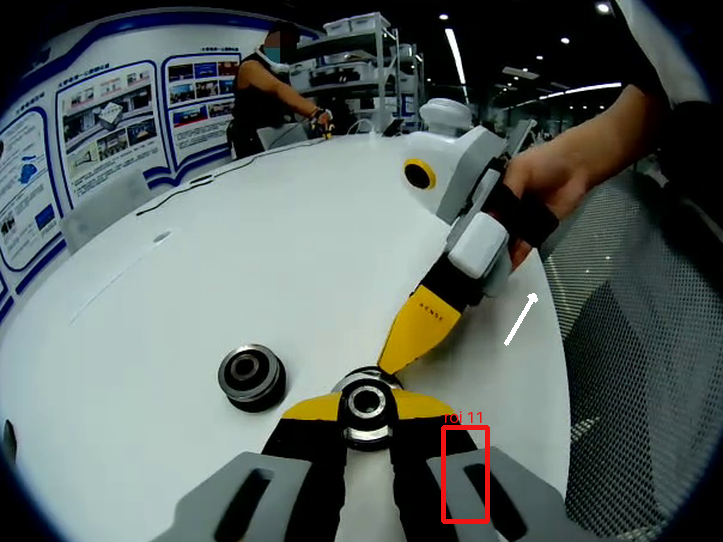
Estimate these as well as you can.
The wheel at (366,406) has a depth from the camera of 119 millimeters.
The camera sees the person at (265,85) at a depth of 1009 millimeters.
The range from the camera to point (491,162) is 140 millimeters.
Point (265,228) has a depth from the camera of 342 millimeters.
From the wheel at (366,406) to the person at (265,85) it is 1475 millimeters.
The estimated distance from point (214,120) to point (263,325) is 2581 millimeters.
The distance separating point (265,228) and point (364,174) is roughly 291 millimeters.
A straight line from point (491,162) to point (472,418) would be 160 millimeters long.
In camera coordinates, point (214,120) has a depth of 1812 millimeters.
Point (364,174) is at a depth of 543 millimeters.
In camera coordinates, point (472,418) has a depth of 120 millimeters.
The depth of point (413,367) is 155 millimeters.
